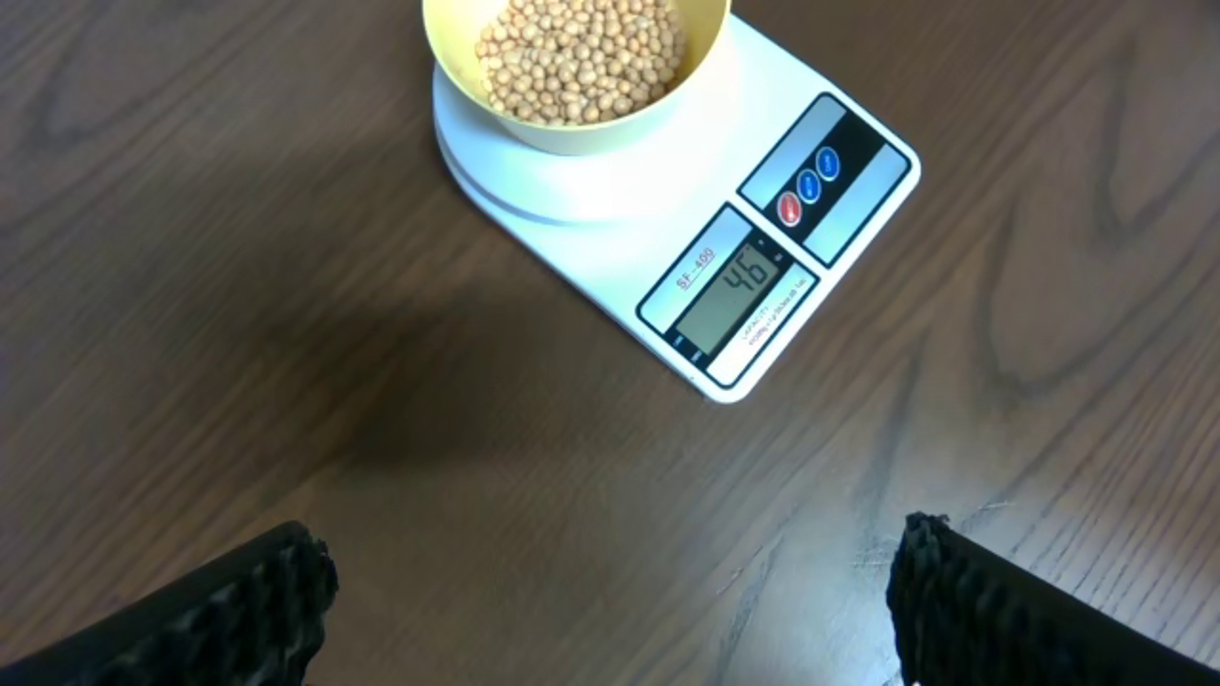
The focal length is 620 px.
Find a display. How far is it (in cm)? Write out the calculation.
Position in the image: (744, 279)
Endpoints: (692, 341), (763, 256)
Size in the image = √((763 - 692)² + (341 - 256)²) = 111 px
Physical size ≈ 5.1 cm
Distance = focal length × physical size / size in the image = 620 × 5.1 / 111 = 28.5 cm
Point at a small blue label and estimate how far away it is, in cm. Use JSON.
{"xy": [828, 159], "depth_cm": 28.6}
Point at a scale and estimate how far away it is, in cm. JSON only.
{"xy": [706, 227], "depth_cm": 27.9}
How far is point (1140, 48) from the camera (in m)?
0.309
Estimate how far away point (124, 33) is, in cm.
34.3
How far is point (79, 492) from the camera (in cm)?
29.2
